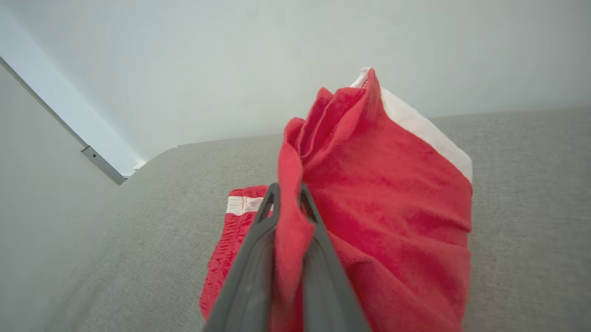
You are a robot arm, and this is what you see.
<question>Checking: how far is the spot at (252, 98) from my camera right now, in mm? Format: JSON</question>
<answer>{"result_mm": 580}</answer>
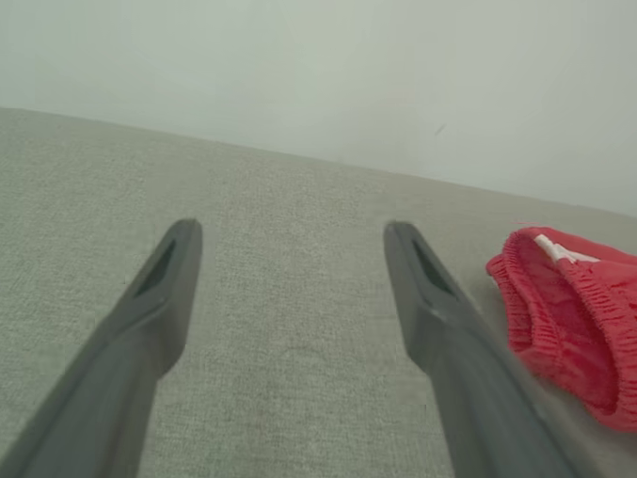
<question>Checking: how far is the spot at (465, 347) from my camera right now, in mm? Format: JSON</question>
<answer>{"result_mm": 79}</answer>
